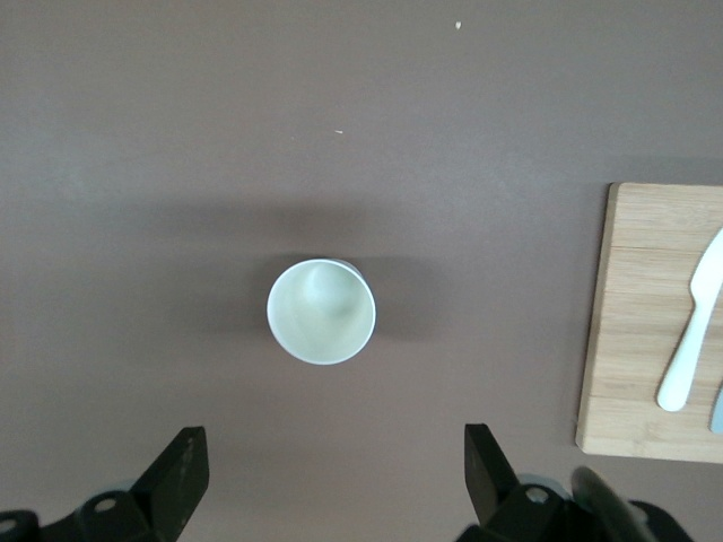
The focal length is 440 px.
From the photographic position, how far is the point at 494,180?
0.365 metres

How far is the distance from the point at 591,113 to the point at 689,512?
374 mm

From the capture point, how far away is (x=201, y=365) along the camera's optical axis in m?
0.402

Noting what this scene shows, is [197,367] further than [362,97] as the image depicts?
Yes

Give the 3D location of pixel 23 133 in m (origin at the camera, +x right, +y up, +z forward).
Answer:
(-0.296, 0.121, 0.376)

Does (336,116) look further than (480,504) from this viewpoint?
Yes

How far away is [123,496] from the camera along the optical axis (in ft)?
0.353

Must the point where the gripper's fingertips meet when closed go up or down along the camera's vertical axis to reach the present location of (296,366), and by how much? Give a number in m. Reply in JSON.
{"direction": "down", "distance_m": 0.026}

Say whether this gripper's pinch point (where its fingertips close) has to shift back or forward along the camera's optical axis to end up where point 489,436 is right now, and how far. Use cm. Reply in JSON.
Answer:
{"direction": "back", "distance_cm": 2.7}

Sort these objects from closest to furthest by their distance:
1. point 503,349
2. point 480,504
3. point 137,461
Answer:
point 480,504
point 503,349
point 137,461

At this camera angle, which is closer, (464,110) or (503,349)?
(464,110)

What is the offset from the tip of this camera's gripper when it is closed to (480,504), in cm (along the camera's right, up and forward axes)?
(4.5, -0.8, -3.6)

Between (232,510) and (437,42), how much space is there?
465 millimetres

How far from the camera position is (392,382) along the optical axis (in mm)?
397

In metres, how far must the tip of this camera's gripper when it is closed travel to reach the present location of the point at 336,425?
0.255

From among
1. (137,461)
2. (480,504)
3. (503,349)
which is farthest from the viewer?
(137,461)

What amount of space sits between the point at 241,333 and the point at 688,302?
383 mm

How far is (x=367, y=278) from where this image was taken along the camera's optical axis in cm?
38.3

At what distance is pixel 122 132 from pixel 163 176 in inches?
1.98

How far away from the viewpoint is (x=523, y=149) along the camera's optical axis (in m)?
0.360

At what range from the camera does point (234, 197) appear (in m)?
0.377

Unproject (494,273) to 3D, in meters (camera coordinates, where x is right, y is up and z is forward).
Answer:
(0.112, -0.001, 0.377)

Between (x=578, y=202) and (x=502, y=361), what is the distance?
0.497 feet

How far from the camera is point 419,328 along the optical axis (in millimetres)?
388

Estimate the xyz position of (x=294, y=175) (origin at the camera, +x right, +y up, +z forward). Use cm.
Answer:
(-5.9, 8.3, 37.2)

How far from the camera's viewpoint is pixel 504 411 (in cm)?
39.6

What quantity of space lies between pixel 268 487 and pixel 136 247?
25.6cm
